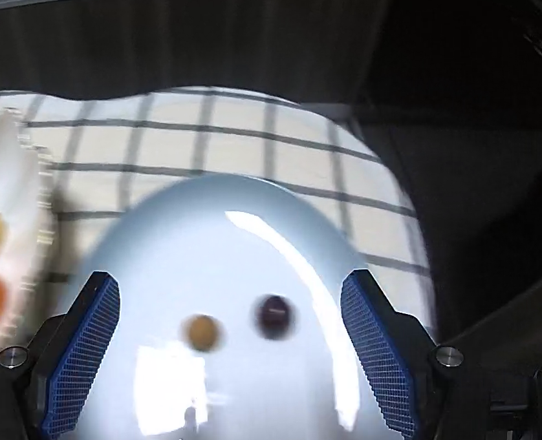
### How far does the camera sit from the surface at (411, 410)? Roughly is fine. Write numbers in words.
three inches

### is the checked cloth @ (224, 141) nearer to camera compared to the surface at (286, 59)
yes

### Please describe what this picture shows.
A robotic gripper with blue-lined fingers is positioned over a pale plate holding two small round items, one brown and one dark, on a white cloth with dark grid lines, with part of a white scalloped dish at the left.

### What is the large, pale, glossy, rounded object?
A plate

